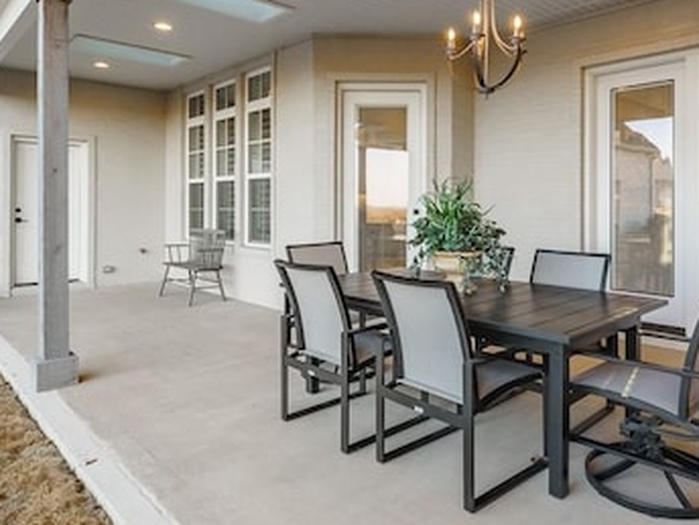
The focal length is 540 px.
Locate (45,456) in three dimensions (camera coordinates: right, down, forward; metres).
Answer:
(-1.34, 0.86, 2.81)

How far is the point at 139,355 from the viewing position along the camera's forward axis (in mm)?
4367

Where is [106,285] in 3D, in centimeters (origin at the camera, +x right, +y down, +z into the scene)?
(-314, 26, 788)

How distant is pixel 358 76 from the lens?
5.19m

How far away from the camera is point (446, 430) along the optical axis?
2734 millimetres

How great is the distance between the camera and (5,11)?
4717 millimetres

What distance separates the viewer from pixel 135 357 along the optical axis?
170 inches

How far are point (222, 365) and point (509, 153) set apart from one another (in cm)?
311

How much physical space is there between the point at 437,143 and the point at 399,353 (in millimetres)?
3202

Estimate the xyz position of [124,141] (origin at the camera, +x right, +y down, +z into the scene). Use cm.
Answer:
(-302, -171, 794)

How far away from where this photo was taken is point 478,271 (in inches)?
115

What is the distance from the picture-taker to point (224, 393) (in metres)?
3.43

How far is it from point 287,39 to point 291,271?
3.47m

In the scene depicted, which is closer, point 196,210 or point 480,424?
point 480,424

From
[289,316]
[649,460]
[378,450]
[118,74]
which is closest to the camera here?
[649,460]

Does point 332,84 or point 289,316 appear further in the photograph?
point 332,84

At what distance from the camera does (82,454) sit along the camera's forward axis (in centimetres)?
272

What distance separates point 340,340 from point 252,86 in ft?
15.1

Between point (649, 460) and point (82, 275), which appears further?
point (82, 275)

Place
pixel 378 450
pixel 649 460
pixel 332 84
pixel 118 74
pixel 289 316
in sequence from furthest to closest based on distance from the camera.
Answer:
pixel 118 74 > pixel 332 84 > pixel 289 316 > pixel 378 450 > pixel 649 460

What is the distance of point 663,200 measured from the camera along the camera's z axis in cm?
406

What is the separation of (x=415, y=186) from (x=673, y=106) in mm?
2403

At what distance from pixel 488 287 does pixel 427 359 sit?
1037 millimetres
